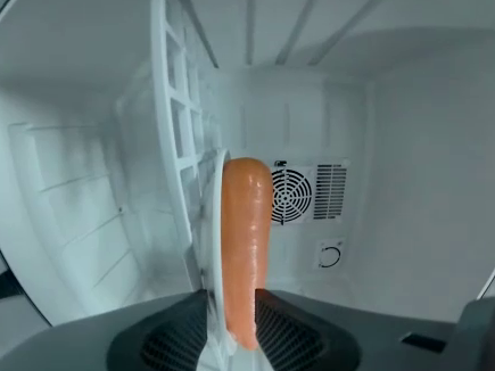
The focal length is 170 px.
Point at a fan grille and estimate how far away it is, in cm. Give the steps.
Pixel: (293, 189)
Endpoints: (291, 168), (291, 221)
Span in pixels = 221 - 168 = 53 px
Real span ~ 8.1 cm
Distance = focal length * real span / span in pixels = 170 * 8.1 / 53 = 26.0 cm
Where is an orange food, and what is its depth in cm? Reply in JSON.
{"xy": [247, 191], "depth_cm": 11.7}
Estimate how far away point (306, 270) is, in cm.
29.9
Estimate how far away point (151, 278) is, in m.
0.29
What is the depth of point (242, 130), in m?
0.22
